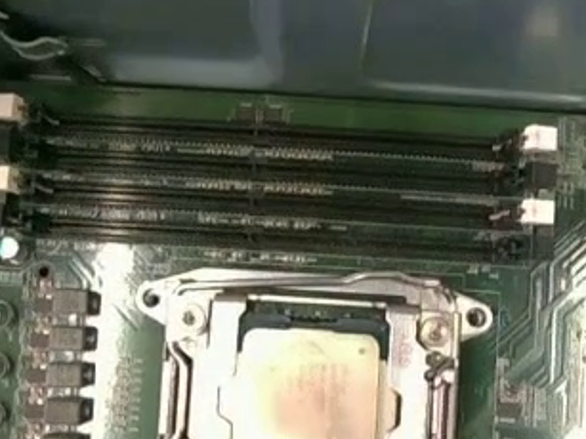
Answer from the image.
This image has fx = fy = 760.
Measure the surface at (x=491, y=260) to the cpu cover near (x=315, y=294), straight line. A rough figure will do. 5 centimetres.
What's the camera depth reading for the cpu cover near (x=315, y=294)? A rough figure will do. 22 centimetres.
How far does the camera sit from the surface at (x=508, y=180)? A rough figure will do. 21 centimetres.
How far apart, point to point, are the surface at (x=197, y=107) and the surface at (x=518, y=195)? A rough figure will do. 10 centimetres.
